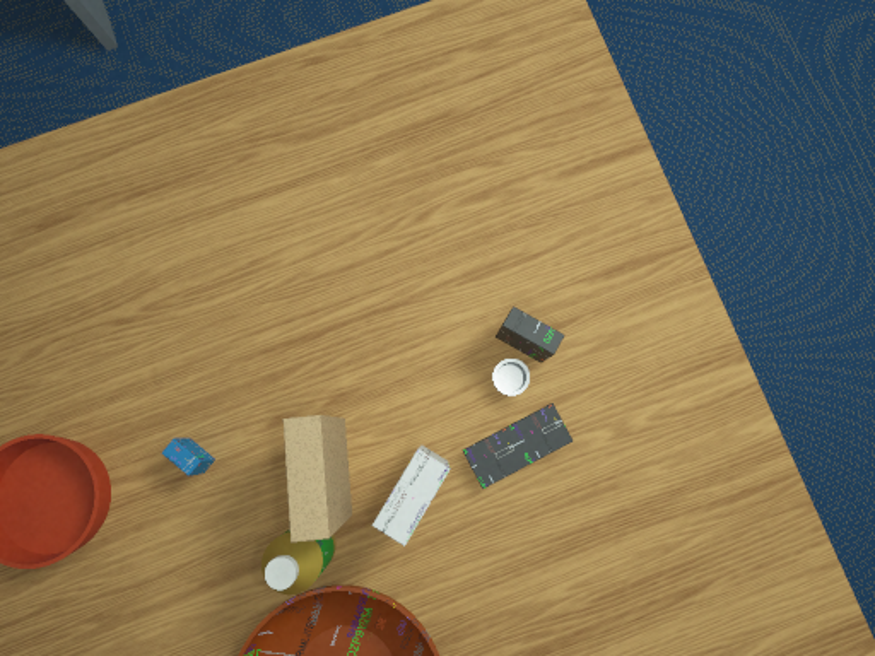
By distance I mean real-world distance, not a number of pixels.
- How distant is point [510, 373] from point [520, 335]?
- 94 millimetres.
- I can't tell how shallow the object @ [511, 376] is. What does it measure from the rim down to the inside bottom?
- 20 millimetres.
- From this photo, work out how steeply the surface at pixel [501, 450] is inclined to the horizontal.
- 0°.
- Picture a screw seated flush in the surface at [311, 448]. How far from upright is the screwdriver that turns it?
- 1°.
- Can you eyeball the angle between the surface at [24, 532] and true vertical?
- 90°.
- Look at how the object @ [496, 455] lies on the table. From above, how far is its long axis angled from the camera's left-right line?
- 27°.
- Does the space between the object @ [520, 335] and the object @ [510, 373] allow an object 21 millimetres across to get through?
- Nope.
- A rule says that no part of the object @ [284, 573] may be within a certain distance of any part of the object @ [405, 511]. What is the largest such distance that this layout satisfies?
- 69 millimetres.
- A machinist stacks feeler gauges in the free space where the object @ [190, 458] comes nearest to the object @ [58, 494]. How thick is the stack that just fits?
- 82 millimetres.
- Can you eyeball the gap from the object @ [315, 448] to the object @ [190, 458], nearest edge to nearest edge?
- 123 millimetres.
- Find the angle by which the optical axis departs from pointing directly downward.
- 9°.
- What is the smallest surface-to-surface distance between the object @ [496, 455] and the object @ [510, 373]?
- 28 millimetres.
